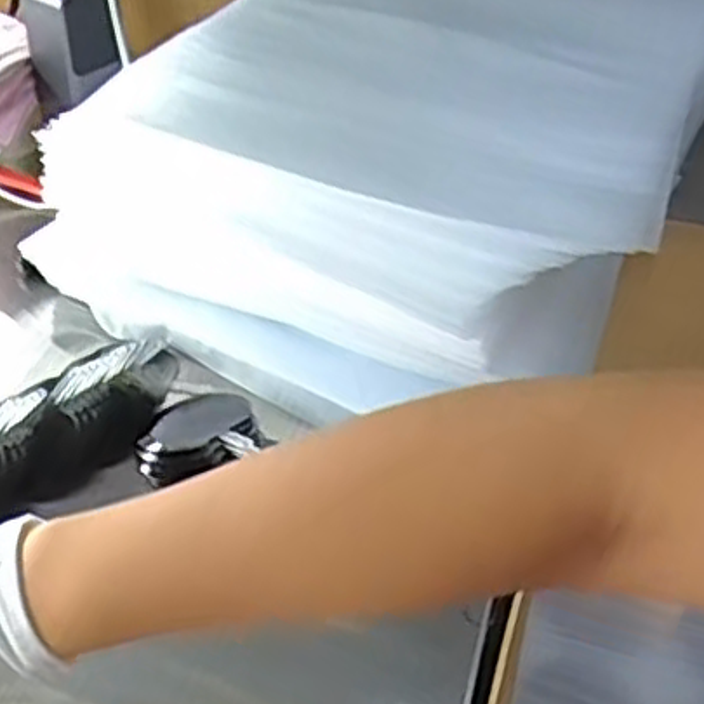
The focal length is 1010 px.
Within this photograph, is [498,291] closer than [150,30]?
Yes

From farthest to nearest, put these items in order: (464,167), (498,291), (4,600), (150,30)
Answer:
(150,30)
(464,167)
(498,291)
(4,600)

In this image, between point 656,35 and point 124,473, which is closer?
point 124,473

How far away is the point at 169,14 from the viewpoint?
0.833 metres

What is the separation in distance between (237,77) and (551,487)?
41.4 centimetres

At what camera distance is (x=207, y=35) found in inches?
26.77

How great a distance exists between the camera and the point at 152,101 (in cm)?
63.1

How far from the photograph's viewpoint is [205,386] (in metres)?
0.578

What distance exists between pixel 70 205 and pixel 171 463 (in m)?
0.193

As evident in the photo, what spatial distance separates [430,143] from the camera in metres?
0.588

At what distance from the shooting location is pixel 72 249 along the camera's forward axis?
634 millimetres

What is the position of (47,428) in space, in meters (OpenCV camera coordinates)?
(-0.162, 0.041, 0.525)

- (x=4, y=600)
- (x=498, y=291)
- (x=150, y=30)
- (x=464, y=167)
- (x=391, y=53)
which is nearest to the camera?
(x=4, y=600)

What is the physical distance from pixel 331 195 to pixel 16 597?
286 mm

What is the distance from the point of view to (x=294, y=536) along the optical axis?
1.122 feet

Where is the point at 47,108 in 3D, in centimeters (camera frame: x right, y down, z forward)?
(-23.7, -18.8, 79.5)

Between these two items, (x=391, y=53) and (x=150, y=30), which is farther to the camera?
(x=150, y=30)

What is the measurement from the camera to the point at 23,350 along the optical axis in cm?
79.6

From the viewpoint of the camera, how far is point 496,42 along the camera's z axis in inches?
27.01

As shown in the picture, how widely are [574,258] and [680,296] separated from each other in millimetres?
59

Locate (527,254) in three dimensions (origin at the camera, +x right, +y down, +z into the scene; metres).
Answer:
(0.087, -0.047, 0.515)

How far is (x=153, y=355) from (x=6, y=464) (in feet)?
0.423

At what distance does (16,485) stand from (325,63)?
1.077ft
